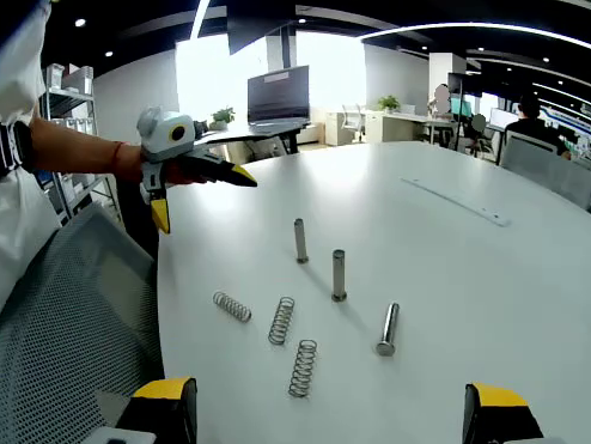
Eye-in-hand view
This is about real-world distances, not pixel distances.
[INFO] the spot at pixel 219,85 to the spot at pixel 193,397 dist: 171 inches
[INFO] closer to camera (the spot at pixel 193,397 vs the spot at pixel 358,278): the spot at pixel 193,397
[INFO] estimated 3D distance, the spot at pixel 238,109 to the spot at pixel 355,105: 79 inches
